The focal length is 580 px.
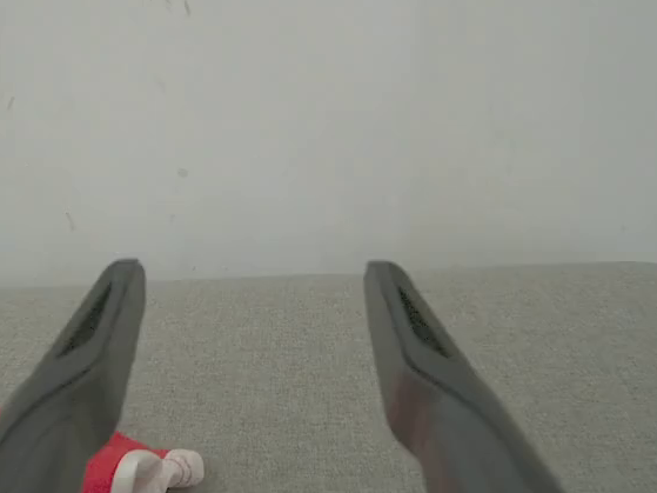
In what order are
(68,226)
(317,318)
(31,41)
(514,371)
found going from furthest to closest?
1. (68,226)
2. (31,41)
3. (317,318)
4. (514,371)

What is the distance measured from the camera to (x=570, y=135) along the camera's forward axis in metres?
0.565

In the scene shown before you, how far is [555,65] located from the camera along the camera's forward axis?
1.754 ft

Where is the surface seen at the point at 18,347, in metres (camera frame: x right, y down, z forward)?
(-0.208, 0.068, 0.367)

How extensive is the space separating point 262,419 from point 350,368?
68 mm

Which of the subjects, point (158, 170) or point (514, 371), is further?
point (158, 170)

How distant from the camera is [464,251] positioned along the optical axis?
616mm

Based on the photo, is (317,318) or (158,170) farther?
(158,170)

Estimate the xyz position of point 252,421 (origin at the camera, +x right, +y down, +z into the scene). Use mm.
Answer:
(-42, 95, 311)

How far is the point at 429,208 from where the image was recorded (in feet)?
1.942

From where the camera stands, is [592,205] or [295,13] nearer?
[295,13]

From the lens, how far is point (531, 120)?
0.556 metres

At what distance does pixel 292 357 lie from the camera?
0.363m

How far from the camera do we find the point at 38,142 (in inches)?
21.32

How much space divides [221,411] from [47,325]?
16.6cm

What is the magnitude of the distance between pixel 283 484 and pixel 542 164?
1.380ft

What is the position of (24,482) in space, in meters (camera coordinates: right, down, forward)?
(-0.036, 0.028, 0.065)

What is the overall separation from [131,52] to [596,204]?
468mm

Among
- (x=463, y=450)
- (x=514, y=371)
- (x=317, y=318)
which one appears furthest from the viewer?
(x=317, y=318)

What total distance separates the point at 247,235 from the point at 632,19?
1.298 ft

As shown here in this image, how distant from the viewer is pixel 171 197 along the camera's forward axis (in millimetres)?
575

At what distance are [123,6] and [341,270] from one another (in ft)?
1.086

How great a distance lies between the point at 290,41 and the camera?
51.3 cm
